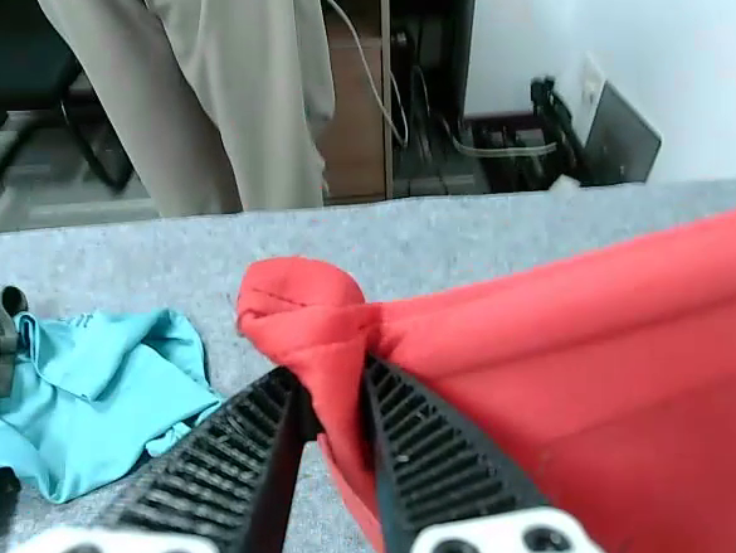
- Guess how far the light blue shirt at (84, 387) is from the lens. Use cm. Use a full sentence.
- Seen from the camera, the light blue shirt at (84, 387) lies at a depth of 44.9 cm.
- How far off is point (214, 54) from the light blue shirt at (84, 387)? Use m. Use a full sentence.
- The light blue shirt at (84, 387) and point (214, 54) are 0.400 m apart.
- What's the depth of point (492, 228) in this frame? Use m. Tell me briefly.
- Looking through the camera, point (492, 228) is about 0.598 m away.
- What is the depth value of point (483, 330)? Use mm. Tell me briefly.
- The depth of point (483, 330) is 134 mm.
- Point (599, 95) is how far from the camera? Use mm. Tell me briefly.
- The depth of point (599, 95) is 1204 mm.
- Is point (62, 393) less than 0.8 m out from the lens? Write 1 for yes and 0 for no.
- 1
